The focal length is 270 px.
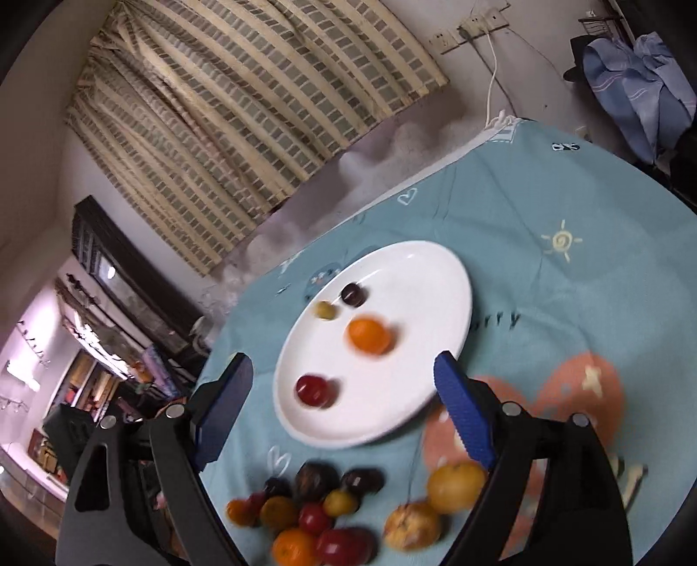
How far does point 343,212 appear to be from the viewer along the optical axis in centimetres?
109.8

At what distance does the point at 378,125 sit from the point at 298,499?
1.038 m

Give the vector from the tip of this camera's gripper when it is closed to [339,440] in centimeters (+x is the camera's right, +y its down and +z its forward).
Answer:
(-0.6, 9.2, 6.4)

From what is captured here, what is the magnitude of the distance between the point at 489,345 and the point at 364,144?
3.009 feet

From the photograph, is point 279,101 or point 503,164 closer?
point 503,164

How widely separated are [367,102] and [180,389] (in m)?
2.119

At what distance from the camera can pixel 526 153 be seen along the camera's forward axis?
0.285 m

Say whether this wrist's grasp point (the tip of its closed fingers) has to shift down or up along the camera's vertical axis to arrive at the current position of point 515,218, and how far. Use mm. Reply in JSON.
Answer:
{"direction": "up", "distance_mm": 109}

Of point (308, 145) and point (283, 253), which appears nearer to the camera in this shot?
point (308, 145)

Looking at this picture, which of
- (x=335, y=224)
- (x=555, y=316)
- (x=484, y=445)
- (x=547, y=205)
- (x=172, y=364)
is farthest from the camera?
(x=172, y=364)

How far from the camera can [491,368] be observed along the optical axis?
0.178 meters

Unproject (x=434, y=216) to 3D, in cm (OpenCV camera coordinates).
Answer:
(13.0, -9.9, 36.8)

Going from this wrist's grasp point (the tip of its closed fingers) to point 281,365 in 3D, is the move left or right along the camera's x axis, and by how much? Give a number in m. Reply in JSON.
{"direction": "left", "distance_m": 0.086}

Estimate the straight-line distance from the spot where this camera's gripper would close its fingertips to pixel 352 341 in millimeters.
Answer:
139

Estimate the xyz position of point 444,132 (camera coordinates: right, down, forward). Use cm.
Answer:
(36.7, -56.2, 82.6)

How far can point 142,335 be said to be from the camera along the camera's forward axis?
64.30 inches

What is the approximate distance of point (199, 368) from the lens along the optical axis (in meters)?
1.691

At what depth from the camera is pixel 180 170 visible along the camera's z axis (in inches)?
39.28

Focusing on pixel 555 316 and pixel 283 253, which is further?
pixel 283 253

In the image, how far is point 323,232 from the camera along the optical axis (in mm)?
1168

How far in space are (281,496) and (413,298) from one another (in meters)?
0.257

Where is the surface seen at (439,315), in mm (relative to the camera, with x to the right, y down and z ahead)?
(91, 30, 246)

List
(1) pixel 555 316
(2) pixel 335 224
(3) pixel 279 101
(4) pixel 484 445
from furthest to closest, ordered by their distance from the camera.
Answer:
(2) pixel 335 224 → (3) pixel 279 101 → (1) pixel 555 316 → (4) pixel 484 445

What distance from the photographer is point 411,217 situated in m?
0.418

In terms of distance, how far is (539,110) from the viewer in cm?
65.0

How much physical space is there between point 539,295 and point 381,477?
0.197m

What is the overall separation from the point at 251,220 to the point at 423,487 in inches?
42.26
